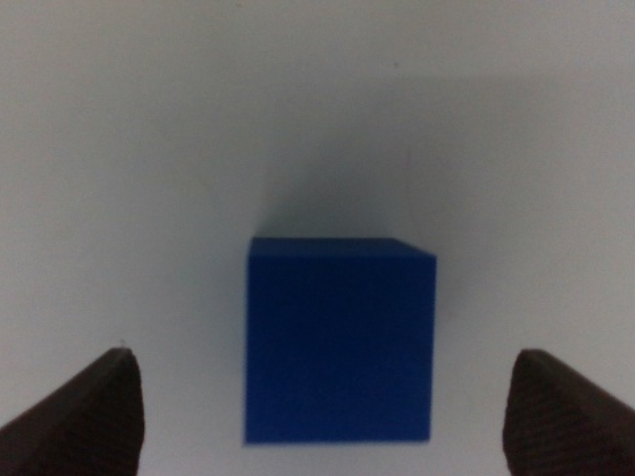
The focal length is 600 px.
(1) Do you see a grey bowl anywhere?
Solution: no
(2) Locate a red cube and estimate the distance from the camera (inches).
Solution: not in view
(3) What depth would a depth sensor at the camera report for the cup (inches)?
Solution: no cup in this image
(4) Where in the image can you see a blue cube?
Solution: <340, 339>
